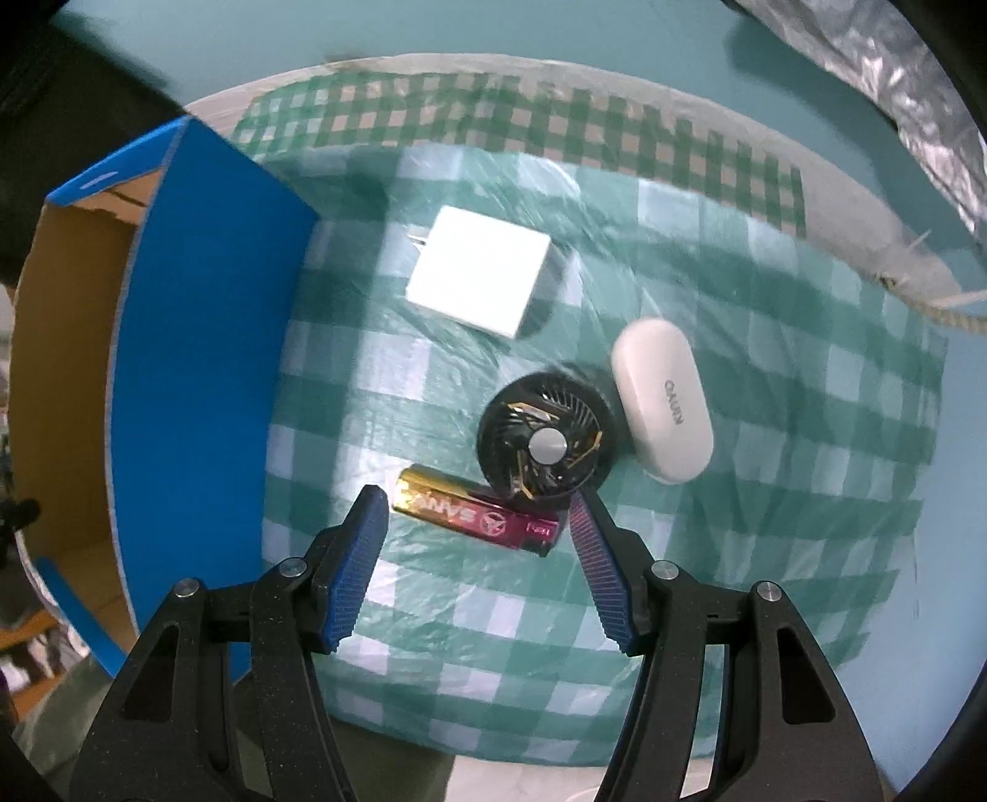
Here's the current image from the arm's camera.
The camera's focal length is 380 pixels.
### Report x, y, z in inches for the battery, relative to the camera, with axes x right, y down, z forward.
(0.0, 2.1, 6.7)

### With the camera at the origin and axes x right, y down, z forward, what are the coordinates of the fan in inches?
(1.1, 0.7, 5.9)

